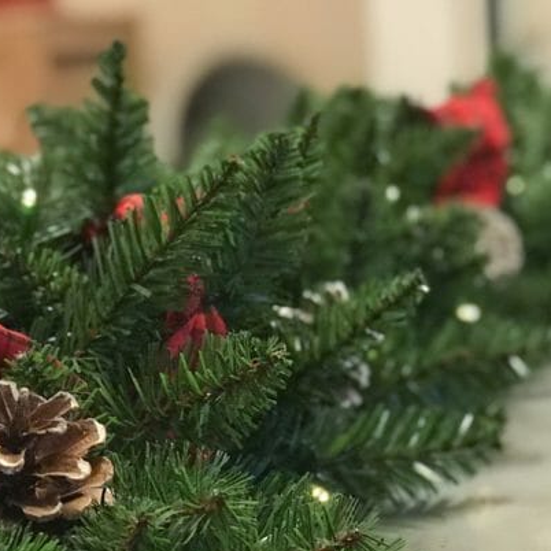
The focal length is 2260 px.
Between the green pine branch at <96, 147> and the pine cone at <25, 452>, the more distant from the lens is the green pine branch.
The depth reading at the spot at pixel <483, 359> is 1091 millimetres.
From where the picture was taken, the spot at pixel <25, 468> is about 765 millimetres away.
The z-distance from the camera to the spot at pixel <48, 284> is 873 millimetres.
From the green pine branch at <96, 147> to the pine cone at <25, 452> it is 257 millimetres.
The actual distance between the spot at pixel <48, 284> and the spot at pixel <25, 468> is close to 129 millimetres.
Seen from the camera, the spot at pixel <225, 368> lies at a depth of 795 millimetres.
